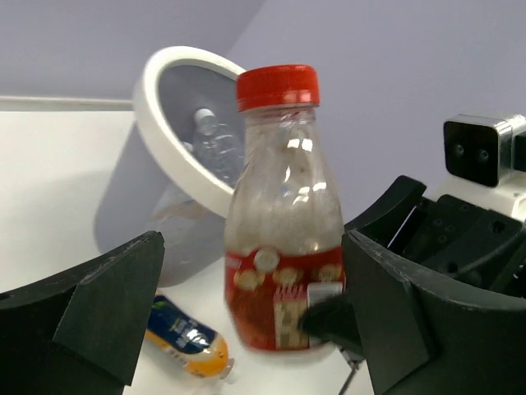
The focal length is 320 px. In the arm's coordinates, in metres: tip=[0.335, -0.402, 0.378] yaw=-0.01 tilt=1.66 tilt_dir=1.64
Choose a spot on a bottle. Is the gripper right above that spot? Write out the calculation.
Bottle: pixel (283, 226)
Spot straight below the gripper: (234, 253)
Gap right in the picture ~ 0.012 m
Gap up in the picture ~ 0.007 m
Picture right, in the arm's axes = (cos(yaw), sin(yaw)) = (cos(-0.01), sin(-0.01)) = (1.000, -0.010)
Picture up, in the arm's axes = (-sin(yaw), cos(yaw)) = (0.010, 1.000)
Move = gap right * picture right + gap up * picture up = 0.012 * (1.000, -0.010) + 0.007 * (0.010, 1.000) = (0.012, 0.007) m
New position = tip + move = (0.335, -0.402) + (0.012, 0.007) = (0.347, -0.395) m
Length of the move = sqrt(0.012**2 + 0.007**2) = 0.014 m
Lined up (within 0.02 m)? 0.014 < 0.02, so yes
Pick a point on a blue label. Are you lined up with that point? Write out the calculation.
Blue label: pixel (189, 336)
Spot straight below the gripper: (234, 253)
Gap right in the picture ~ 0.112 m, after correcting for the viewing angle (in raw pixels, the point is left of the landing spot)
Gap up in the picture ~ 0.084 m, after correcting for the viewing angle (in raw pixels, the point is below the landing spot)
Picture right, in the arm's axes = (cos(yaw), sin(yaw)) = (cos(-0.01), sin(-0.01)) = (1.000, -0.010)
Picture up, in the arm's axes = (-sin(yaw), cos(yaw)) = (0.010, 1.000)
Move = gap right * picture right + gap up * picture up = 0.112 * (1.000, -0.010) + 0.084 * (0.010, 1.000) = (0.113, 0.083) m
New position = tip + move = (0.335, -0.402) + (0.113, 0.083) = (0.448, -0.319) m
Length of the move = sqrt(0.113**2 + 0.083**2) = 0.140 m
Lined up (within 0.02 m)? 0.140 >= 0.02, so no
